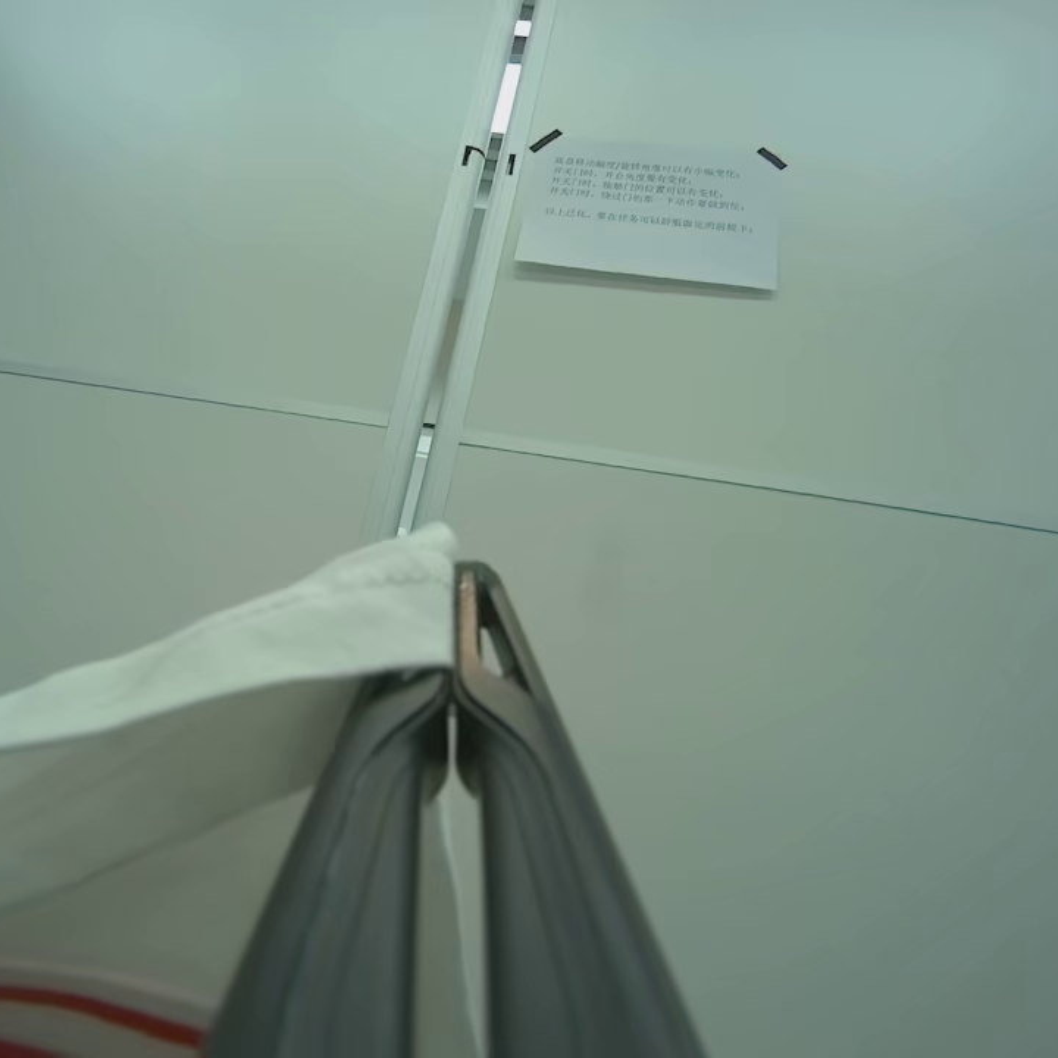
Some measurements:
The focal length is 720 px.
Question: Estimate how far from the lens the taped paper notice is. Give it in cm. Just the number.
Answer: 87.5

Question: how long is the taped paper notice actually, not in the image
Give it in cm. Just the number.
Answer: 30.6

